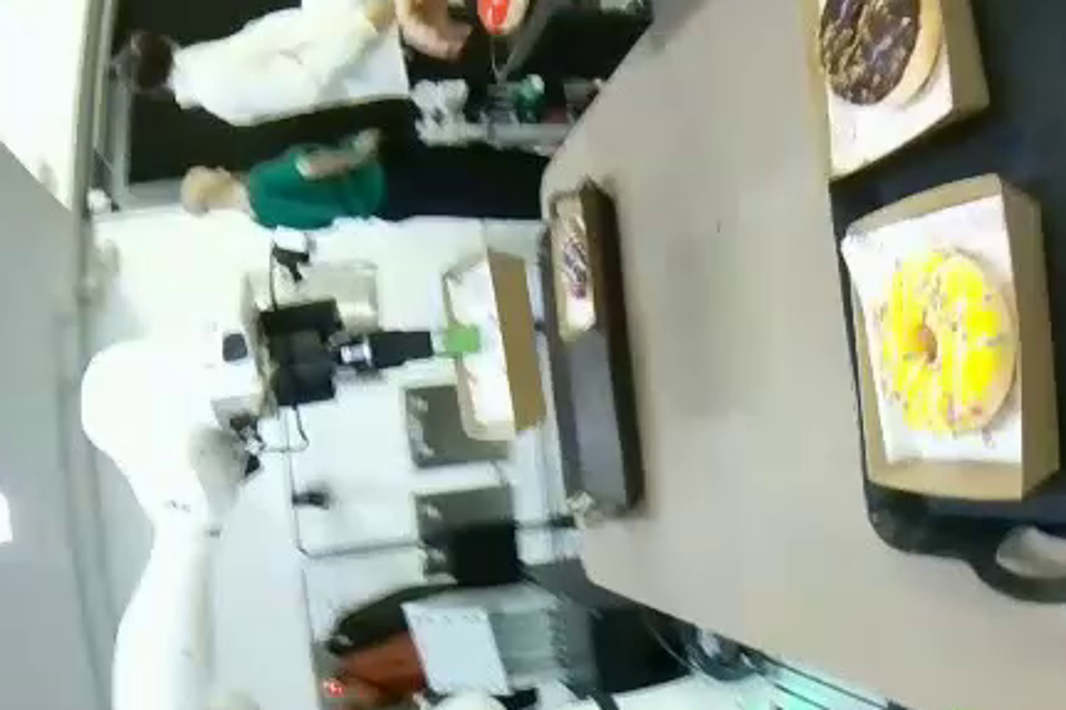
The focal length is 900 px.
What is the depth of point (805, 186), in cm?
59.1
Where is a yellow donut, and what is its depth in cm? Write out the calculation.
Pixel: (948, 347)
Endpoints: (949, 253), (949, 434)
Apparent size = 434 - 253 = 181 px
Physical size ≈ 8.8 cm
Distance = focal length · physical size / apparent size = 900 · 8.8 / 181 = 43.8 cm
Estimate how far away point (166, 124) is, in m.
3.696
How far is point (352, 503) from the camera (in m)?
4.142
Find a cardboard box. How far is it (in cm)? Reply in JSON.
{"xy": [926, 476], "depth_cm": 45.3}
